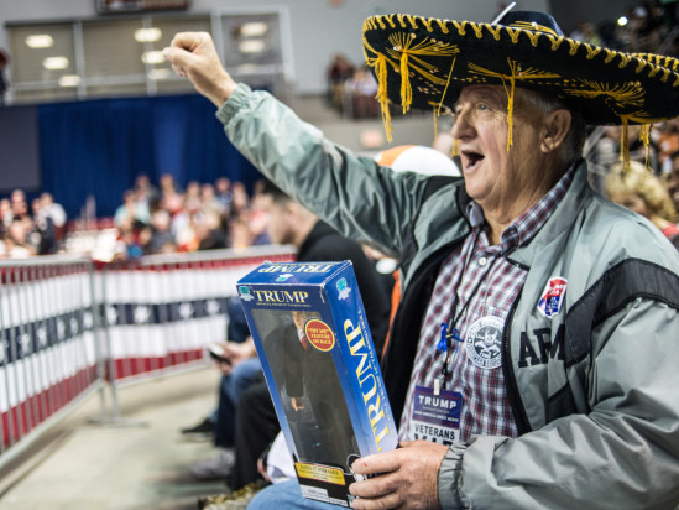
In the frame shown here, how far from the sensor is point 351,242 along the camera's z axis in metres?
2.75

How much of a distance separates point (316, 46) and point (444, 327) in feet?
53.0

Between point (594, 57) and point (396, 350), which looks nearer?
point (594, 57)

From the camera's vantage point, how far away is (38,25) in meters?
15.5

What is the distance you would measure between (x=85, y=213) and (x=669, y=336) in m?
14.6

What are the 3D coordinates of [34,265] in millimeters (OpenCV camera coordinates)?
(-1605, 55, 3412)

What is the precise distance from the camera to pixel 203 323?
5791 mm

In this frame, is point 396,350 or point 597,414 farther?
point 396,350

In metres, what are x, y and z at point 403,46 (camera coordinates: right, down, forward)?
(0.14, -0.46, 1.43)

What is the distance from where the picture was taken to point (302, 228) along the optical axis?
128 inches

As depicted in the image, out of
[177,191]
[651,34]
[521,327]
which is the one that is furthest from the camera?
[177,191]

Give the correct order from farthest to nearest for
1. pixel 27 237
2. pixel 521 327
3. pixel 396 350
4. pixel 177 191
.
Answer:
pixel 177 191
pixel 27 237
pixel 396 350
pixel 521 327

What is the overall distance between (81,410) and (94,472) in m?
1.56

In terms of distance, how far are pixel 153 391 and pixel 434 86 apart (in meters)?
4.61

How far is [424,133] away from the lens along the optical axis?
26.5 feet

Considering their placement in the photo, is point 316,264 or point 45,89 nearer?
point 316,264

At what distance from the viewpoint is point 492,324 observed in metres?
1.31

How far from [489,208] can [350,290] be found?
0.56 m

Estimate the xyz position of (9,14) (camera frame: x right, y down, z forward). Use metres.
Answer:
(-7.87, -5.74, 15.48)

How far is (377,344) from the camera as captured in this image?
2.51 meters

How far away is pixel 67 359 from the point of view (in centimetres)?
378

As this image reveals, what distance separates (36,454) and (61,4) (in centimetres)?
1499

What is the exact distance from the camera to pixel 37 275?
11.4 ft
